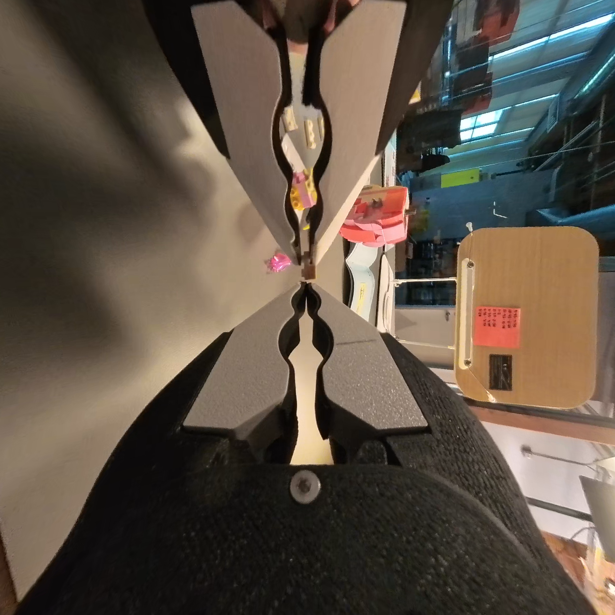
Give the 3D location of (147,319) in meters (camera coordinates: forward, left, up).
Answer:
(0.117, 0.073, -0.006)

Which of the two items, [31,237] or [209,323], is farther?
[209,323]

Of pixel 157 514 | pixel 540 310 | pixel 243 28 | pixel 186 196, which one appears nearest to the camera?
pixel 157 514

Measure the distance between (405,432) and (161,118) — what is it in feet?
0.52

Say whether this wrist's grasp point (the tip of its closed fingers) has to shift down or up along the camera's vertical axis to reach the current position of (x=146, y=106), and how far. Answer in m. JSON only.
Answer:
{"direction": "up", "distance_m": 0.075}

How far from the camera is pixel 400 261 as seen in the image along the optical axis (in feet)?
9.87

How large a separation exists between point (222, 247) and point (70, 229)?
0.07 m

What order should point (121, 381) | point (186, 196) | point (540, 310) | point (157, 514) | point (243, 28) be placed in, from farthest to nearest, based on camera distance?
point (540, 310) → point (186, 196) → point (121, 381) → point (243, 28) → point (157, 514)

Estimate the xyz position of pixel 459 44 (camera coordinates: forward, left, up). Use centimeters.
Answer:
(276.6, -162.6, 282.1)

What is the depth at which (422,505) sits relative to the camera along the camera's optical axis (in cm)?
4.7

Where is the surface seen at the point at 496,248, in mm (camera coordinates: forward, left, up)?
(508, -371, 116)

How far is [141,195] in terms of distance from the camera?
113 millimetres

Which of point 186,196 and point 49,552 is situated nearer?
point 49,552

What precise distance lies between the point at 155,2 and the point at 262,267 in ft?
0.43

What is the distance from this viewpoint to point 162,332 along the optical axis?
0.405 ft

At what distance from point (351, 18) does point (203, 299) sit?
12.8 cm

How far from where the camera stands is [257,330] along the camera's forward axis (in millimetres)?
97

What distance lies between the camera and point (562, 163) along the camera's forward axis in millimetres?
4561

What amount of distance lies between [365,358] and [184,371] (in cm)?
5.8

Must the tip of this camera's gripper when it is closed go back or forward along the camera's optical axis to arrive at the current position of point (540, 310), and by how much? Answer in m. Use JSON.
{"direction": "forward", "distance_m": 0.341}

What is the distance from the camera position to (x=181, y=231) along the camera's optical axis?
5.13 inches

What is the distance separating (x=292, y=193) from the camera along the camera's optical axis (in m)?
0.17

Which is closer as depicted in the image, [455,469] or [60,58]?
[455,469]

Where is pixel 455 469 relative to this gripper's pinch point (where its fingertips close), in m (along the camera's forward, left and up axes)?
(-0.097, -0.032, -0.049)

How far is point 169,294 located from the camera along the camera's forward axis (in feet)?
0.41

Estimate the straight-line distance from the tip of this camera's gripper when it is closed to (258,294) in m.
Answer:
0.05

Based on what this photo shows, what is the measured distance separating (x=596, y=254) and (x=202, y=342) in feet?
2.27
